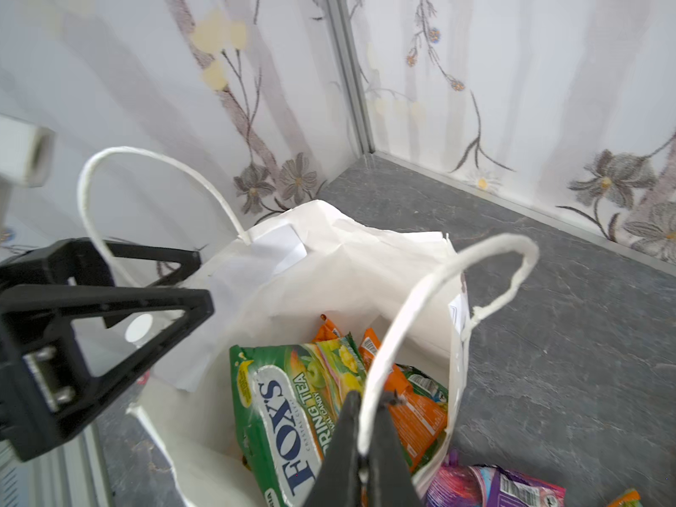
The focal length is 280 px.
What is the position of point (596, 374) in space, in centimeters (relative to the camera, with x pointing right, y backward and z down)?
(31.4, -32.5, 13.8)

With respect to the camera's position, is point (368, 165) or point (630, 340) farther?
point (368, 165)

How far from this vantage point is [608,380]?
0.319m

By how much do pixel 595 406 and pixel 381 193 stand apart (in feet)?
1.523

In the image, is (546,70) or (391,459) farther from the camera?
(546,70)

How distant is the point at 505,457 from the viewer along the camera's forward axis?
0.312 meters

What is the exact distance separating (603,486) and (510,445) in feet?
0.283

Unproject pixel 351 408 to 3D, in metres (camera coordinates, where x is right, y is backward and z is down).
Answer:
(0.004, -0.085, 0.042)

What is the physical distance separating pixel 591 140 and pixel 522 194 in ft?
0.455

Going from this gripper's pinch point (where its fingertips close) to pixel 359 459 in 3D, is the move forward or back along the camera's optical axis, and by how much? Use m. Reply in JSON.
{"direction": "back", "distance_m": 0.023}

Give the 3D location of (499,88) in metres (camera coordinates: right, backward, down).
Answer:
(0.257, -0.427, -0.246)

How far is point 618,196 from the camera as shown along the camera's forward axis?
1.281 ft

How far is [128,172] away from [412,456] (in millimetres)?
529

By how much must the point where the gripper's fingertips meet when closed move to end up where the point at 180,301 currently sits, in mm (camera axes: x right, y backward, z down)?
(-94, -72, -23)

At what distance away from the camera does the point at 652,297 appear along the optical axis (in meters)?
0.351

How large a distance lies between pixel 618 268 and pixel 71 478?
32.79 inches

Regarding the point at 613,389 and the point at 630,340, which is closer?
the point at 613,389

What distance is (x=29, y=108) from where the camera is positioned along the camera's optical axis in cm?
37.7

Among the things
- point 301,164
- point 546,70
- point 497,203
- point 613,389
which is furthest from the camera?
point 301,164

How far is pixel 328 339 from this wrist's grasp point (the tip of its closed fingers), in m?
0.232

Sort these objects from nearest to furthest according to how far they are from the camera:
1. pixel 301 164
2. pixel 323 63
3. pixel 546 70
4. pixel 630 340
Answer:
pixel 630 340 < pixel 546 70 < pixel 323 63 < pixel 301 164

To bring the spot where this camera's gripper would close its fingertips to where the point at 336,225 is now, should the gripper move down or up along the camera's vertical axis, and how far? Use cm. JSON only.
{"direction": "up", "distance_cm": 7.1}

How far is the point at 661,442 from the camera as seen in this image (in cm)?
27.8

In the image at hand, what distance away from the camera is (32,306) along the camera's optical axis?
129mm

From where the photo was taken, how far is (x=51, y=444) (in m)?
0.139

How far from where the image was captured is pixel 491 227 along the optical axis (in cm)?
48.6

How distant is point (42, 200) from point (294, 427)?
1.526ft
